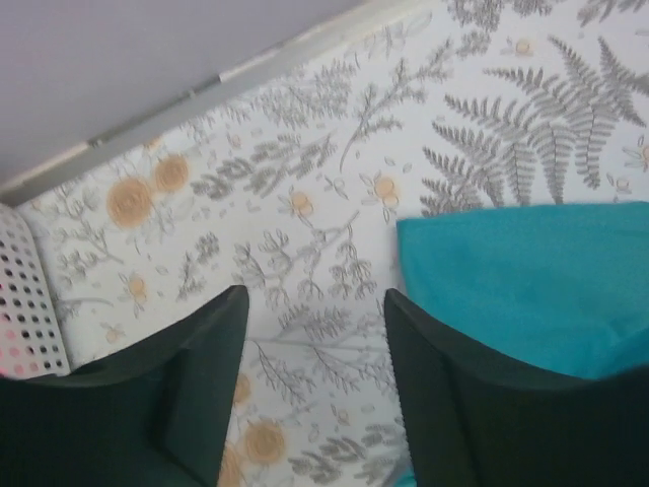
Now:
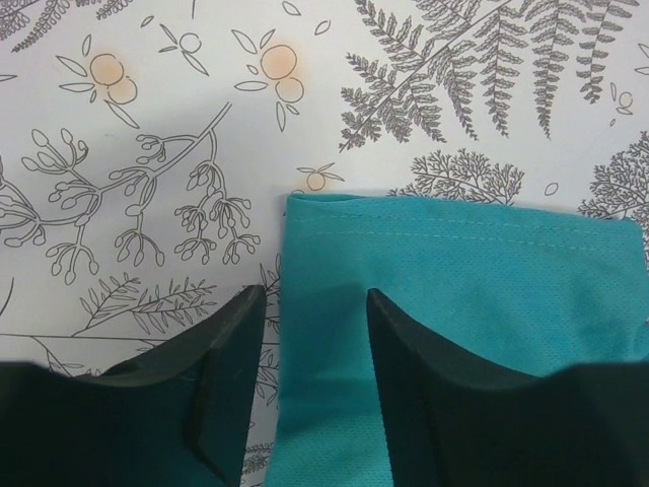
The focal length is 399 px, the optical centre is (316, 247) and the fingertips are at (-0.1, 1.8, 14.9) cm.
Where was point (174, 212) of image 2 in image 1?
[329, 270]
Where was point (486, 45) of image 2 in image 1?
[507, 164]
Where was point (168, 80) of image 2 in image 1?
[328, 203]
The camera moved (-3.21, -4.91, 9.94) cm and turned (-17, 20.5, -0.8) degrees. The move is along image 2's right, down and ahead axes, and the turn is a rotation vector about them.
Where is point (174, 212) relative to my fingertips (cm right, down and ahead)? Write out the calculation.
Same point in image 1: (329, 270)
Lens distortion: small
Corrected for the turn = (329, 270) rotated by (17, -20.5, 0.8) degrees = (179, 145)
Parallax in y = 145 - 212 = -67 px
Pixels from centre = 145 - 247 = -102 px
Depth = (focal length · move down - pixels from centre · move ahead) / parallax = (399 · (-4.91) - (-102) · 9.94) / (-67) = (-1959.09 - (-1013.88)) / (-67) = -945.21 / (-67) = 14.1 cm
Right of the camera = (x - centre x) · depth / focal length = (174 - 316) · 14.1 / 399 = -5.0 cm
Down from the camera = (y - centre y) · depth / focal length = (212 - 247) · 14.1 / 399 = -1.2 cm
Offset = (right, down, depth) - fingertips = (-5.0, -1.2, 14.1) - (-0.1, 1.8, 14.9) = (-4.9, -3.0, -0.8) cm
Between the fingers? no
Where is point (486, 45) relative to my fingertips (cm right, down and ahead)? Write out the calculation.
Same point in image 1: (507, 164)
Lens distortion: small
Corrected for the turn = (507, 164) rotated by (17, -20.5, 0.8) degrees = (364, 45)
Parallax in x = 364 - 486 = -122 px
Pixels from centre = 364 - 316 = 48 px
Depth = (focal length · move right - pixels from centre · move ahead) / parallax = (399 · (-3.21) - 48 · 9.94) / (-122) = (-1280.79 - 477.12) / (-122) = -1757.91 / (-122) = 14.4 cm
Right of the camera = (x - centre x) · depth / focal length = (486 - 316) · 14.4 / 399 = 6.1 cm
Down from the camera = (y - centre y) · depth / focal length = (45 - 247) · 14.4 / 399 = -7.3 cm
Offset = (right, down, depth) - fingertips = (6.1, -7.3, 14.4) - (-0.1, 1.8, 14.9) = (6.2, -9.1, -0.5) cm
Between the fingers? no
